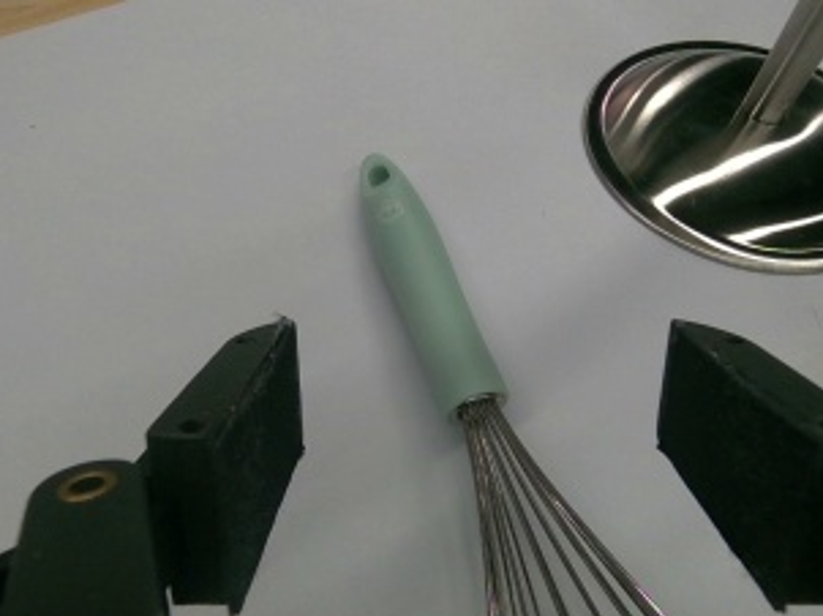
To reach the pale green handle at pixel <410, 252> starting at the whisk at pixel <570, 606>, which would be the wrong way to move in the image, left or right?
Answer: Right.
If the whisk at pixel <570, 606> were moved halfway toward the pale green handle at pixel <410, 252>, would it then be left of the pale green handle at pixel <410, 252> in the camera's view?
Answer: No.
